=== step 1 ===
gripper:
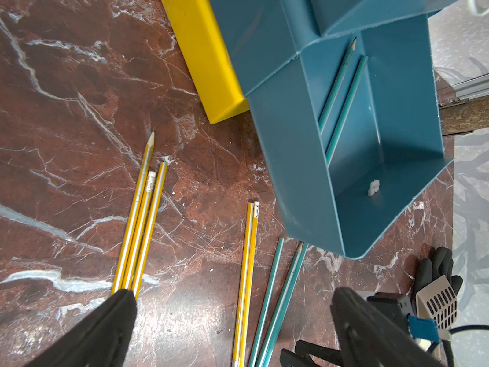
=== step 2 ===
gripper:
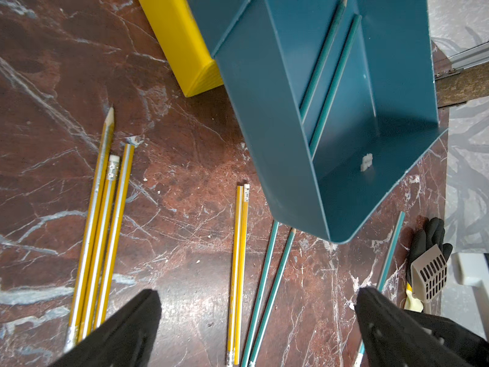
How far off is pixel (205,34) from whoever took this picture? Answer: 128 millimetres
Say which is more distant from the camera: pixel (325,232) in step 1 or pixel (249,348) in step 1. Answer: Pixel (249,348) in step 1
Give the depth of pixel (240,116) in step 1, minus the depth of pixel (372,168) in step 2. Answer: 86 millimetres
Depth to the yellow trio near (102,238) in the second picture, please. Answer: 174 millimetres
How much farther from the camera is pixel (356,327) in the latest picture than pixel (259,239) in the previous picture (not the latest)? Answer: 77 millimetres
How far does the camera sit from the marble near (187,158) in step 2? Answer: 210 millimetres
